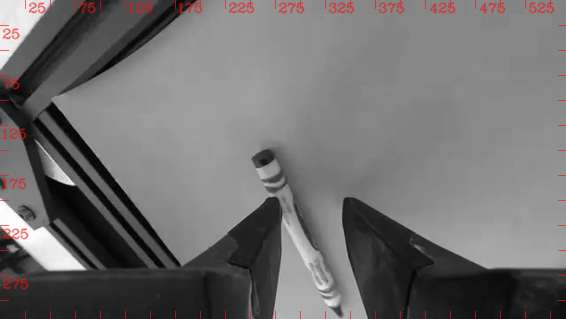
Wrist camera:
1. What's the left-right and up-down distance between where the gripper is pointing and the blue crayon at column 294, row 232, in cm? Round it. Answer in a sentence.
You'd go 1 centimetre to the left and 1 centimetre down.
